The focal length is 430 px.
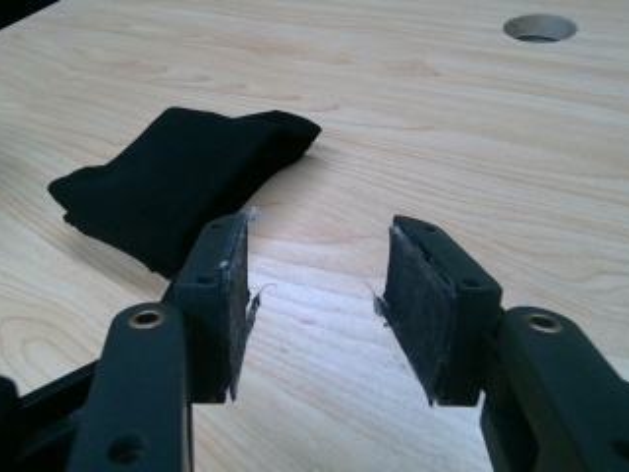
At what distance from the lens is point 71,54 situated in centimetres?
40.9

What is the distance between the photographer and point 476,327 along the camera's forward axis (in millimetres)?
67

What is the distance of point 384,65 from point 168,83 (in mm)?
173

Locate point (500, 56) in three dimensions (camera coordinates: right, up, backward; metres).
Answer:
(0.132, 0.128, -0.313)

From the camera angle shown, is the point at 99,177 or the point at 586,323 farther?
the point at 99,177

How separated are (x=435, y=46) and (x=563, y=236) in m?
0.199

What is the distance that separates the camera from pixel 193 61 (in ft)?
1.192

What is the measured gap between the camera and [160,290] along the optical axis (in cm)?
20.0

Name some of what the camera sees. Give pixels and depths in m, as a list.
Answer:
- black cloth (177, 181): 0.202 m

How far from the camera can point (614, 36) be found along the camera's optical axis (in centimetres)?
31.5

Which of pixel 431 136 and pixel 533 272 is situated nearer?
pixel 533 272

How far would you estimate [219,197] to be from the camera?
0.200 m

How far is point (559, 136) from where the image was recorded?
0.248 metres

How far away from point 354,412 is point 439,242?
0.098m

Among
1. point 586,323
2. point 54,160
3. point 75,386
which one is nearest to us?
point 75,386

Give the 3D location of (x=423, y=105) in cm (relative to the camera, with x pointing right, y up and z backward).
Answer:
(7.0, 8.5, -28.2)

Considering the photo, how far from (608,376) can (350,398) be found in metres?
0.116

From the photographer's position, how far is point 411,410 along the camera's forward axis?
0.507 feet
